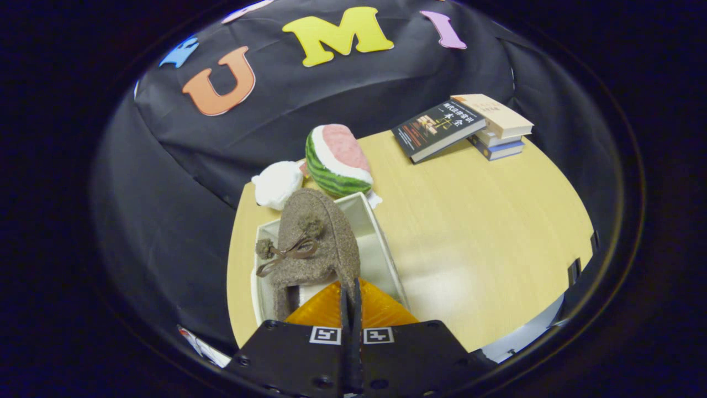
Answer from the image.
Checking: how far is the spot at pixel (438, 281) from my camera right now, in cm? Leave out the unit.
27.5

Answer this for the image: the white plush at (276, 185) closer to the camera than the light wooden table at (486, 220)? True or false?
False.

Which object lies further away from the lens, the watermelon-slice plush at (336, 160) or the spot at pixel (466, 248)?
watermelon-slice plush at (336, 160)

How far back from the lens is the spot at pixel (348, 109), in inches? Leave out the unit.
24.6

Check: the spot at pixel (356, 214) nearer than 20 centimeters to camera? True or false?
False.

